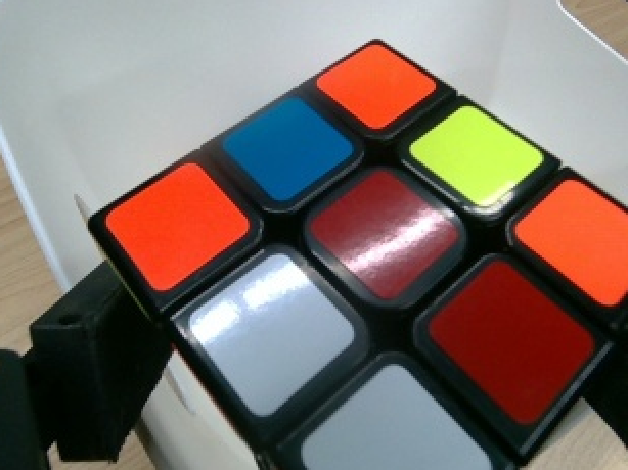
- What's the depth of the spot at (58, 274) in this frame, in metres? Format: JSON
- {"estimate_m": 0.09}
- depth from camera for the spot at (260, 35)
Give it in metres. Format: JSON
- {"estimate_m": 0.20}
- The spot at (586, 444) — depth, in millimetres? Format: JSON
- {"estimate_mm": 226}
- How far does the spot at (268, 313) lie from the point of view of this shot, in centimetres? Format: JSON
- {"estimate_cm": 5}
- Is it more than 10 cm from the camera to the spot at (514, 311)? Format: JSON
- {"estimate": false}
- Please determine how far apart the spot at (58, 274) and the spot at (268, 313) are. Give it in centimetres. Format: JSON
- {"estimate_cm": 7}
